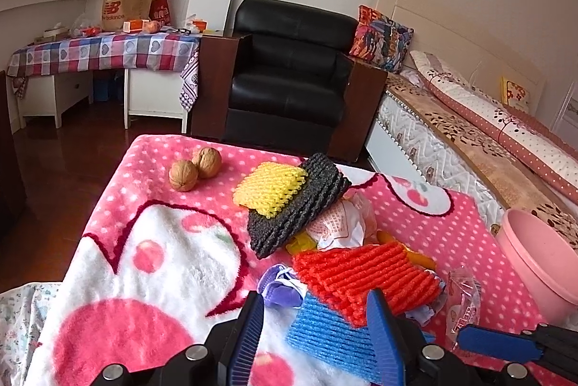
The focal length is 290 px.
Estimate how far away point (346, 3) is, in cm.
153.2
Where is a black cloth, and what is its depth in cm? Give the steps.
Position in the image: (325, 186)
Edge pixels: (250, 242), (336, 167)
Size in pixels = sqrt((336 - 250)^2 + (242 - 167)^2) = 114 px
True size: about 9.4 cm
Distance = focal length * true size / size in pixels = 290 * 9.4 / 114 = 23.9 cm
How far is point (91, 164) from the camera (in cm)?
103.0
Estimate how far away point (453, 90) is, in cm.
120.4
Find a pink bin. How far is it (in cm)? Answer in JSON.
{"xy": [557, 261], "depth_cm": 42.3}
